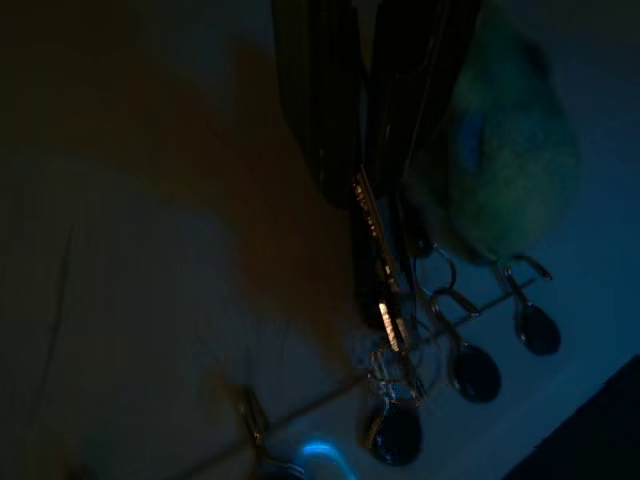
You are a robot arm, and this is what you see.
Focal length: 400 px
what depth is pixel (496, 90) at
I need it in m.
0.133 m.

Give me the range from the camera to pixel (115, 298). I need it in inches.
4.4 in.

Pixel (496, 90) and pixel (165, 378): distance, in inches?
5.4 in.

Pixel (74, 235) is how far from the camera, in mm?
115 mm.

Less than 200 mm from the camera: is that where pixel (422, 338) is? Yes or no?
Yes.

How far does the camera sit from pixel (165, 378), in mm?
110 mm.

